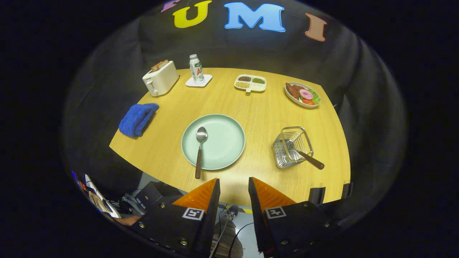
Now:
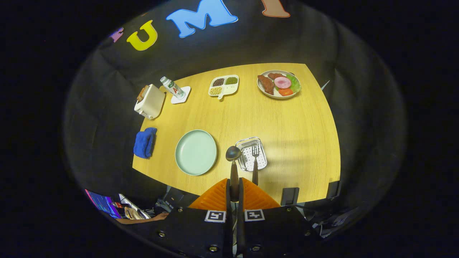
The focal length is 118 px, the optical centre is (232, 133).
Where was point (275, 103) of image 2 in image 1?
[299, 109]
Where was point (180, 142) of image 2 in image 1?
[194, 123]
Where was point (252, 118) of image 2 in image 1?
[280, 116]
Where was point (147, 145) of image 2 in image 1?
[141, 121]
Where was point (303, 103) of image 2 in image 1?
[321, 115]
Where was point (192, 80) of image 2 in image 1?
[213, 71]
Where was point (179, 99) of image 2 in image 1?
[197, 83]
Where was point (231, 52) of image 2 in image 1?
[264, 56]
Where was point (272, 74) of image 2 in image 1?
[296, 85]
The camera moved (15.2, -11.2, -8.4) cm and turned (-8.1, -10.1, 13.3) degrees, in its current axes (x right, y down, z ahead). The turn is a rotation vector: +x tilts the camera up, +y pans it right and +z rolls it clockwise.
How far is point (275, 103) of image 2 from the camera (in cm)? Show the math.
Same point in image 1: (299, 109)
Lens distortion: too large to triangulate
Estimated depth ~ 45.8 cm
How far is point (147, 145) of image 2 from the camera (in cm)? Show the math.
Same point in image 1: (141, 121)
Lens distortion: too large to triangulate
Estimated depth ~ 52.3 cm
